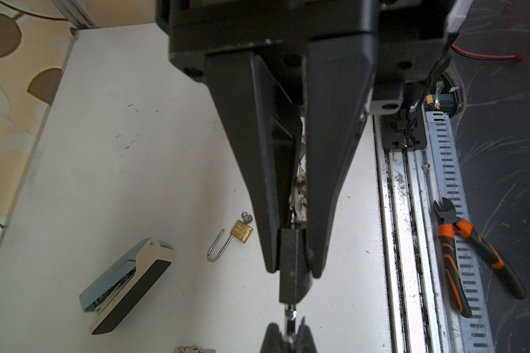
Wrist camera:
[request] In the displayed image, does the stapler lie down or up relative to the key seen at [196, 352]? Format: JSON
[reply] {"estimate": "up"}
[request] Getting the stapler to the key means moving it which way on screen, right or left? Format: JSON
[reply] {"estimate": "right"}
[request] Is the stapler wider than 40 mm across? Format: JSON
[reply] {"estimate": true}
